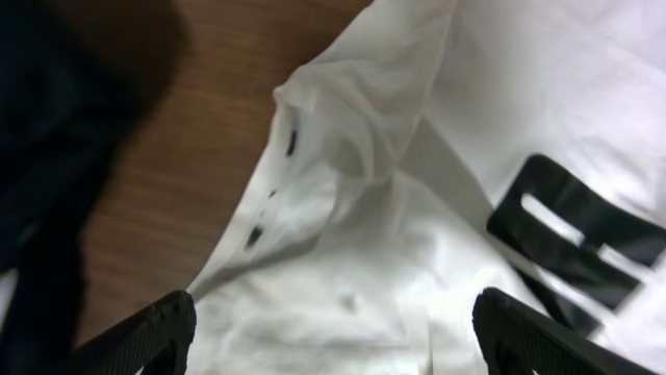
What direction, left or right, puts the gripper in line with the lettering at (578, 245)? Right.
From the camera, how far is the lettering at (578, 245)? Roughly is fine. Roughly 18cm.
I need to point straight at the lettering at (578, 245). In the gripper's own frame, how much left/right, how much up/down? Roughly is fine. Right by 13cm and down by 4cm.
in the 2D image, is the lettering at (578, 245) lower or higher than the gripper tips Higher.
